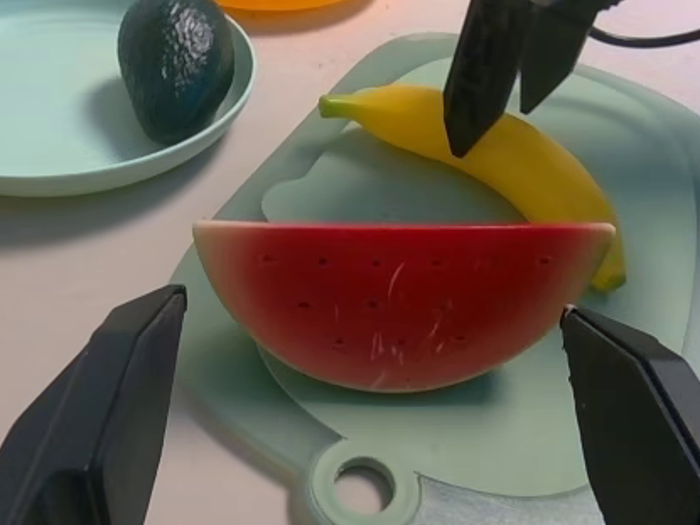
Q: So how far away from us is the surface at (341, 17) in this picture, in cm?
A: 46.3
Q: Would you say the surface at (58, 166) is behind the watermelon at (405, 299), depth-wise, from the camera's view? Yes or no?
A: Yes
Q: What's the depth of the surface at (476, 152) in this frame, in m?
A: 0.330
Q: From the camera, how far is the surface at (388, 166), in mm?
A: 344
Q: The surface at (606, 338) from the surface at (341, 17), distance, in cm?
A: 39.9
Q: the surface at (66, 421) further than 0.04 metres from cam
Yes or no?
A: Yes
